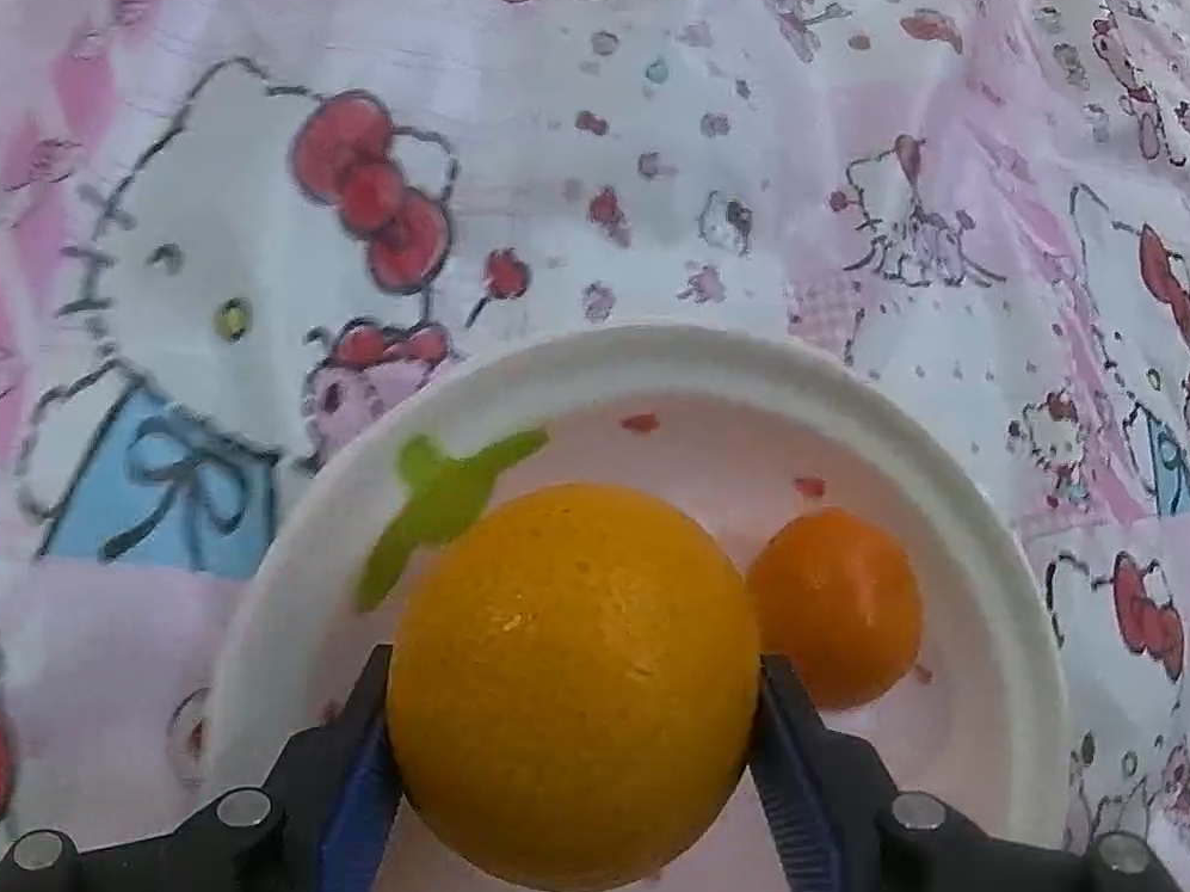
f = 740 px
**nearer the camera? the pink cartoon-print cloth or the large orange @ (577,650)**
The large orange.

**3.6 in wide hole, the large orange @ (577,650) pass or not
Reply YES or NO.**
YES.

